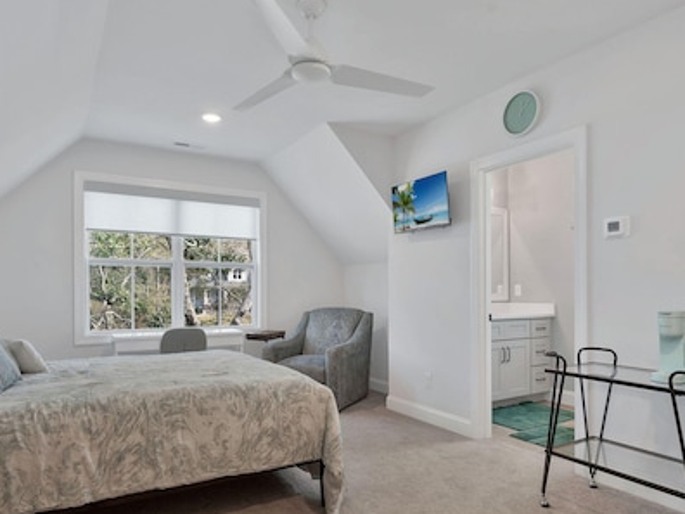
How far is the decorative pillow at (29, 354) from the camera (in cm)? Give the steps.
Edge pixels: (5, 341), (47, 370)
True size ≈ 29.7 cm
Size in the image = √((47 - 5)² + (370 - 341)²) = 51 px
Focal length ≈ 510 px
Depth = focal length · true size / size in the image = 510 · 29.7 / 51 = 297.0 cm
